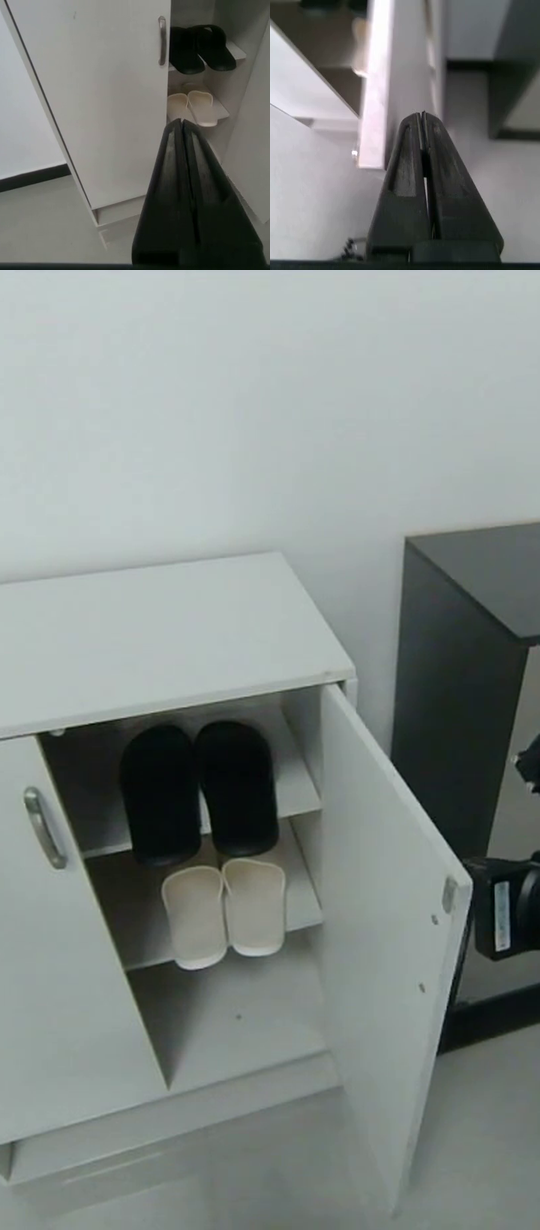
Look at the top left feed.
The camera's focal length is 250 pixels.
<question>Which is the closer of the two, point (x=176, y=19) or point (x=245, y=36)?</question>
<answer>point (x=245, y=36)</answer>
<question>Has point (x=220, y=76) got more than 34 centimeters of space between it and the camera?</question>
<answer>yes</answer>
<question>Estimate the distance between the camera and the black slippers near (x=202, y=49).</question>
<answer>58.2 centimeters</answer>
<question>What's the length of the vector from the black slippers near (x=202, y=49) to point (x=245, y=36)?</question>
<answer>10.7 centimeters</answer>
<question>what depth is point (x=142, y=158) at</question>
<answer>64.2 centimeters</answer>
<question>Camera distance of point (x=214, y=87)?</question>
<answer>77.3 centimeters</answer>
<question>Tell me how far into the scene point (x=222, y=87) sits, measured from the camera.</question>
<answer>72.2 centimeters</answer>
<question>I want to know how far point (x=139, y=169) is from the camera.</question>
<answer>67.4 centimeters</answer>
